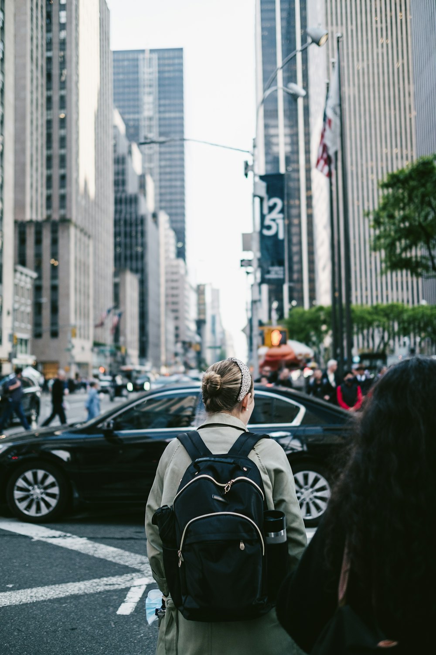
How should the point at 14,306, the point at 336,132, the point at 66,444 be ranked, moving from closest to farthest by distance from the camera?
the point at 66,444 < the point at 336,132 < the point at 14,306

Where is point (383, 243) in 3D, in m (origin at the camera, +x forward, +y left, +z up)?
(25.53, -6.88, 3.49)

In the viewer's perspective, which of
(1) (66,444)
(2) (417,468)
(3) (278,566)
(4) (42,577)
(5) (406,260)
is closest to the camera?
(2) (417,468)

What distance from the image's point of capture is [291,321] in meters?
76.9

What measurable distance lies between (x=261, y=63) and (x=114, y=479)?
60475 millimetres

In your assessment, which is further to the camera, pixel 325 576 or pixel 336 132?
pixel 336 132

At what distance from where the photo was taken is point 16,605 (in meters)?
4.64

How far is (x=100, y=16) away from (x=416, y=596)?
29.6 meters

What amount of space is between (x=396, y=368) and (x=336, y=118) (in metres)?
19.4

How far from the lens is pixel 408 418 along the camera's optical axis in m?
1.48

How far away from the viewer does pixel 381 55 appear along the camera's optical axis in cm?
6344

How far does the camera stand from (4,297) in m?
69.7

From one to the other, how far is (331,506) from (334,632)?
0.28 metres

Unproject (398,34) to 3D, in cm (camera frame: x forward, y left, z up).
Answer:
(3616, -1061, 1721)

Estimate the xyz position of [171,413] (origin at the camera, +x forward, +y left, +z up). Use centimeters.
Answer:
(738, 56, -103)

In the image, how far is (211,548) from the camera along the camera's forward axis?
196 cm

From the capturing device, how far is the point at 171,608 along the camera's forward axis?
90.1 inches

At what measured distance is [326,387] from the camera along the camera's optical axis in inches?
590

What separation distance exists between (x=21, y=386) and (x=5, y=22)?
63.8 metres

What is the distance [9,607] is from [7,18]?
75.7 meters

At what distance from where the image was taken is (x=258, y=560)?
2.01m

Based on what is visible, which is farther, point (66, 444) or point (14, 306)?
point (14, 306)

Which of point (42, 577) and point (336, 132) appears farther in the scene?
point (336, 132)
